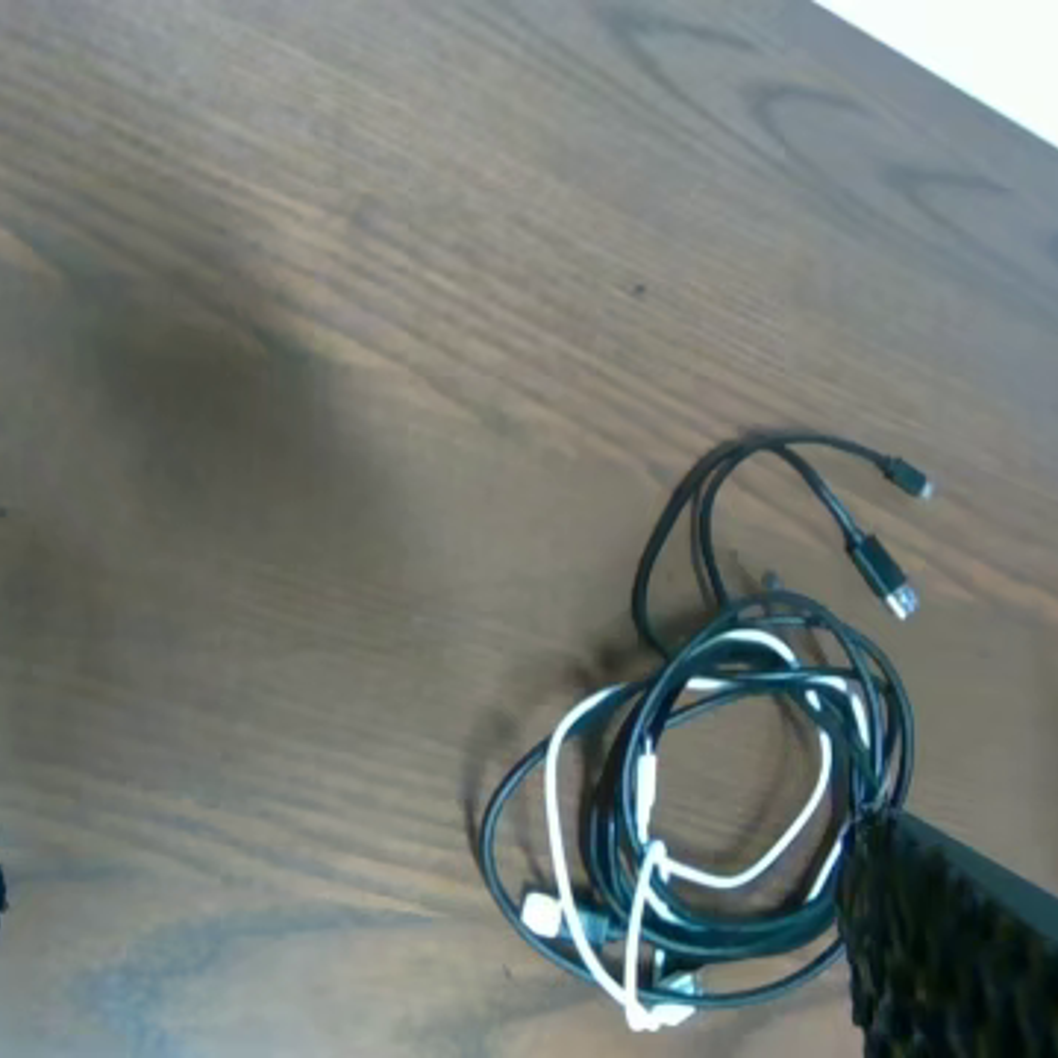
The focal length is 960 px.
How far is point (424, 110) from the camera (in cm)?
41.4
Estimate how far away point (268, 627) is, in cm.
32.2
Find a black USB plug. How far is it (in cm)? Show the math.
Pixel: (868, 553)
Edges: (859, 538), (909, 614)
Size in the image = √((909 − 859)² + (614 − 538)²) = 91 px
Physical size ≈ 4.2 cm
Distance = focal length × physical size ÷ size in the image = 960 × 4.2 ÷ 91 = 44.3 cm
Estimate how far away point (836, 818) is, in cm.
39.4
